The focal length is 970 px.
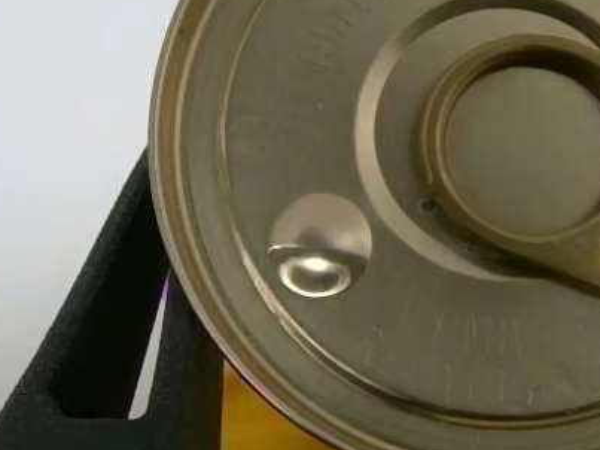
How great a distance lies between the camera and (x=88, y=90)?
0.25 meters

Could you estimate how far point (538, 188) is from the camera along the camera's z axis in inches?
3.44

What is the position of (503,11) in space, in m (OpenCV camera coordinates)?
(0.020, -0.021, 0.092)

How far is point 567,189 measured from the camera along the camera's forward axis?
8.7 centimetres

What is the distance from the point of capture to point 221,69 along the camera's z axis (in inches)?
3.70

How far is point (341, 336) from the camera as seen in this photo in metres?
0.09

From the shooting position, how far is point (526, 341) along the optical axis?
8.6 centimetres

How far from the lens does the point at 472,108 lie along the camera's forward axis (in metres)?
0.09

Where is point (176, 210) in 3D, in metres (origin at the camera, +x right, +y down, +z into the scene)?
(-0.011, -0.001, 0.092)

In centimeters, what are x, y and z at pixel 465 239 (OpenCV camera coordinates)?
(1.5, 0.1, 8.7)

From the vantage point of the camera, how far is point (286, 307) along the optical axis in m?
0.09

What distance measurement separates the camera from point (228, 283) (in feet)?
0.30
